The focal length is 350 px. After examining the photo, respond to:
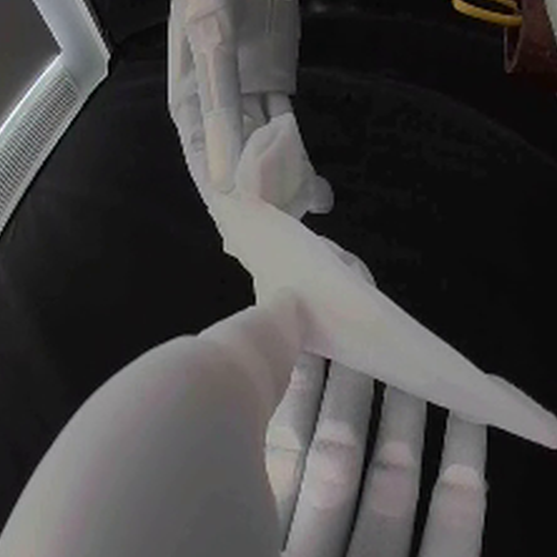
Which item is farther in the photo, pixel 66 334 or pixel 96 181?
pixel 96 181

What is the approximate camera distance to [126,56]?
1412 millimetres

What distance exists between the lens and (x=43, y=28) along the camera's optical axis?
42.41 inches

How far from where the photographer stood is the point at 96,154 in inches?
43.33

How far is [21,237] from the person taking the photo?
1.02 metres

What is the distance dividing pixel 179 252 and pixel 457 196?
0.65 metres

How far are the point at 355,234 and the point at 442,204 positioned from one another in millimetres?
210

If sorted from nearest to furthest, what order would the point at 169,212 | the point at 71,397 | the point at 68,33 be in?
the point at 71,397
the point at 169,212
the point at 68,33

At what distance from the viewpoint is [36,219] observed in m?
1.04

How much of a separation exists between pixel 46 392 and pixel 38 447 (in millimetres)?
120

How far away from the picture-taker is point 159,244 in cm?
82.3

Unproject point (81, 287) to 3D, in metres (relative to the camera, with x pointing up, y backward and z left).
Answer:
(0.001, -0.829, 0.531)

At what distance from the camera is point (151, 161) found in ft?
3.24

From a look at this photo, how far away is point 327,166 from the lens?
32.55 inches

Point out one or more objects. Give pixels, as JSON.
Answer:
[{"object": "mask", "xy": [370, 329]}]

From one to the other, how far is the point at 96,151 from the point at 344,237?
0.92m

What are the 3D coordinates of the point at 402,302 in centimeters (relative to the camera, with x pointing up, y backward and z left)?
(-2.9, -64.4, -23.9)

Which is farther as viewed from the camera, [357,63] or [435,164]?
[357,63]
